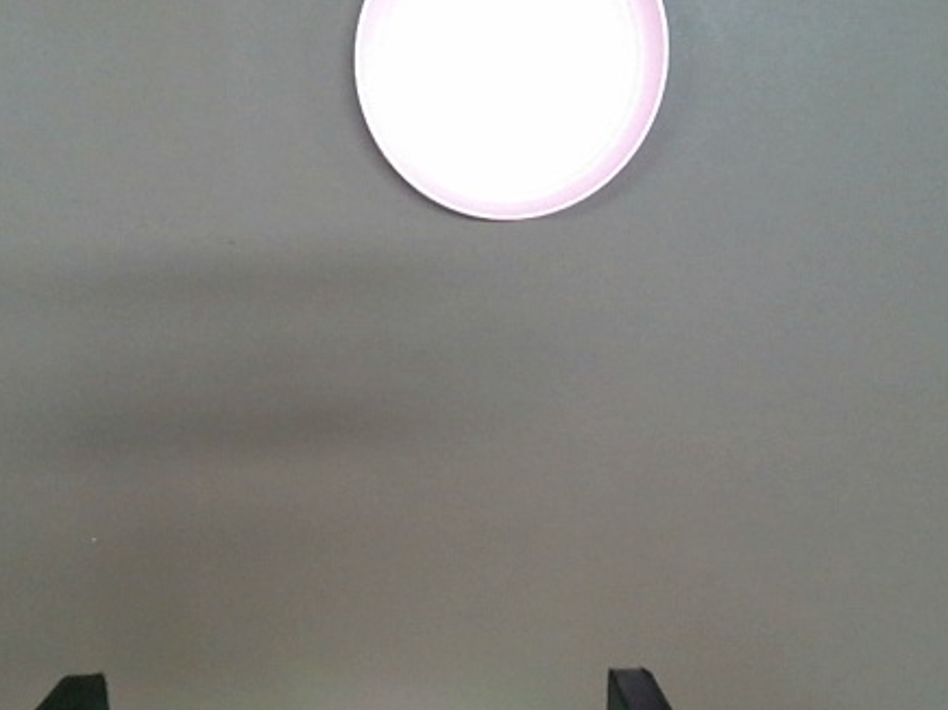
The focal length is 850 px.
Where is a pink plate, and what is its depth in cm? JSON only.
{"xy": [513, 16], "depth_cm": 53.1}
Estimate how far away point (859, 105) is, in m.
0.55
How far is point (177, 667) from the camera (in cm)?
69.5
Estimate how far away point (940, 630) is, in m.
0.66
